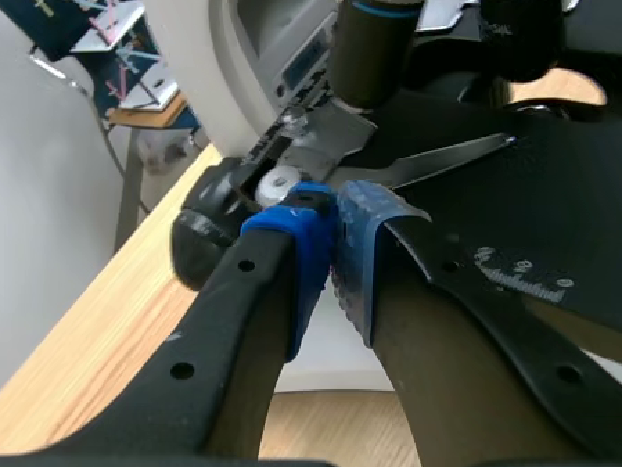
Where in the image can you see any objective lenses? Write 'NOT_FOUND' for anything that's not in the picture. x=371, y=51
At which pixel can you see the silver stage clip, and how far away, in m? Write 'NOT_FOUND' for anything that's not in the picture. x=448, y=157, 0.157 m
